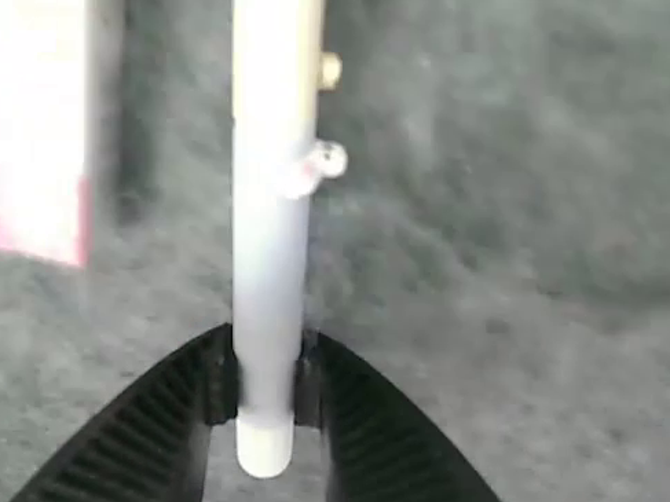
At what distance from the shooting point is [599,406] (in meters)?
0.14

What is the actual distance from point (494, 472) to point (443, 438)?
0.197 ft

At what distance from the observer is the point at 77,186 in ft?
0.33

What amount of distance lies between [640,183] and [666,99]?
0.049ft

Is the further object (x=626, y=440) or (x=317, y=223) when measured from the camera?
(x=626, y=440)

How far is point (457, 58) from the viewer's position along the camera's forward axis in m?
0.10

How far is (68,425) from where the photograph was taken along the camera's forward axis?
5.84 inches

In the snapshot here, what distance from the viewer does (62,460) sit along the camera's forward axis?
0.09 m

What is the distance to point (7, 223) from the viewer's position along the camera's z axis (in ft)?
0.34

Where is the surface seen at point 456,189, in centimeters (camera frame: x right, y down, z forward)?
(2.2, -1.1, 11.4)

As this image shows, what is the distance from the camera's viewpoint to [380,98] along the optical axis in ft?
0.35

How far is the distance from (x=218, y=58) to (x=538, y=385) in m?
0.09

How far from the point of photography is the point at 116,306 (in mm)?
130

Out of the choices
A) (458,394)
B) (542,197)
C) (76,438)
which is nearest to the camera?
(76,438)

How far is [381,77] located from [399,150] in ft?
0.04

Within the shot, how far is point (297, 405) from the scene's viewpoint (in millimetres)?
126

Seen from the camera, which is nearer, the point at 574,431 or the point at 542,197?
the point at 542,197

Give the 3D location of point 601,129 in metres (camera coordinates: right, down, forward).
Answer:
(0.045, -0.021, 0.108)

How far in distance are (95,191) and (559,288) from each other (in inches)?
3.49

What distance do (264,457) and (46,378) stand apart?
2.14 inches

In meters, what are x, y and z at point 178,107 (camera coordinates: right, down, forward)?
(-0.028, -0.025, 0.108)

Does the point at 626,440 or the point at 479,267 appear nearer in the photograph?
the point at 479,267

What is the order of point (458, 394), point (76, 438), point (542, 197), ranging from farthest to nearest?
point (458, 394)
point (542, 197)
point (76, 438)
